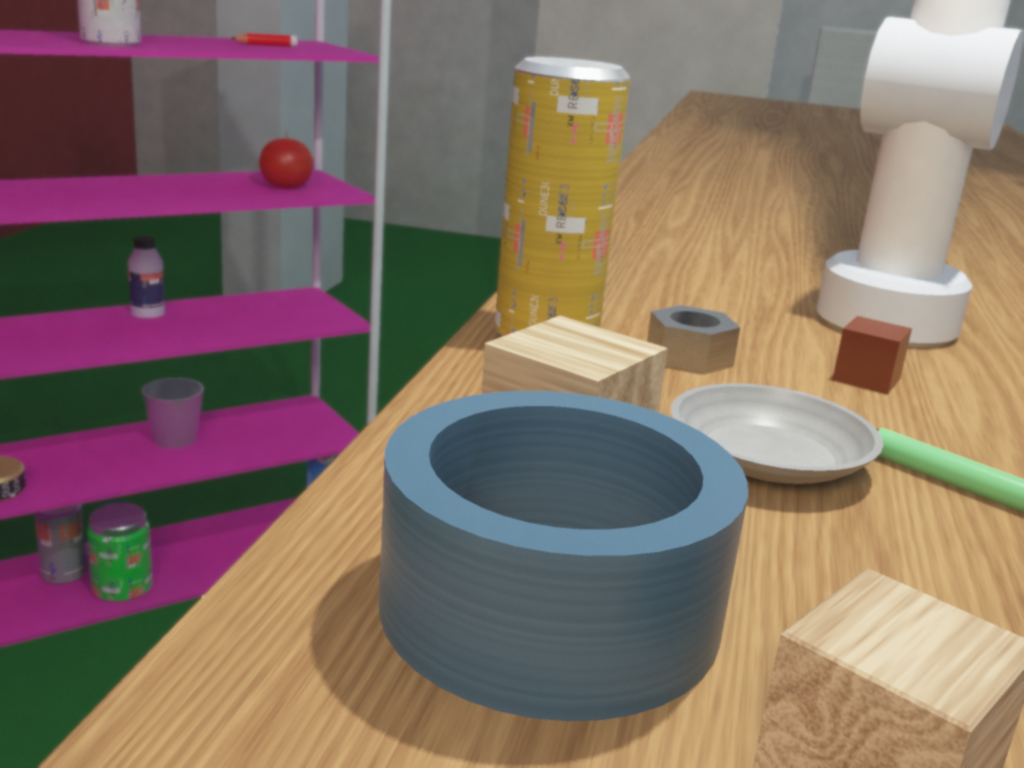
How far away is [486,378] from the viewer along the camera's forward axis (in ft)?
1.24

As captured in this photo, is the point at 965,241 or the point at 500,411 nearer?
the point at 500,411

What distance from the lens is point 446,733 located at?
0.838 feet

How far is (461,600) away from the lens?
0.26 m

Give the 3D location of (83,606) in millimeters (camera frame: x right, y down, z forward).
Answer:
(-637, 331, 1561)

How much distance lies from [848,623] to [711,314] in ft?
0.98

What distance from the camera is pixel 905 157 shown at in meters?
0.55

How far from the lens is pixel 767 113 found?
5.022 ft

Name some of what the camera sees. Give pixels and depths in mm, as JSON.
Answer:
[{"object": "can", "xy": [560, 191], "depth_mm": 477}, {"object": "nut", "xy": [692, 341], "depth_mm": 497}]

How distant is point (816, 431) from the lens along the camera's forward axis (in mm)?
432

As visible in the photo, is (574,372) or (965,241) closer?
(574,372)

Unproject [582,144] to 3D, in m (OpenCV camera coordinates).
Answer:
(0.032, -0.107, 0.470)

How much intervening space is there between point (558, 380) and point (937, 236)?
11.74 inches

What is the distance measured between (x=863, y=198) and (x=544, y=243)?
1.888ft

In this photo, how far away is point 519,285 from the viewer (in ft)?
1.64

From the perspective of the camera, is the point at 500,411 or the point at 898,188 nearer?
the point at 500,411

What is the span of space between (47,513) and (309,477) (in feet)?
1.30

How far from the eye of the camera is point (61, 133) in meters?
3.56
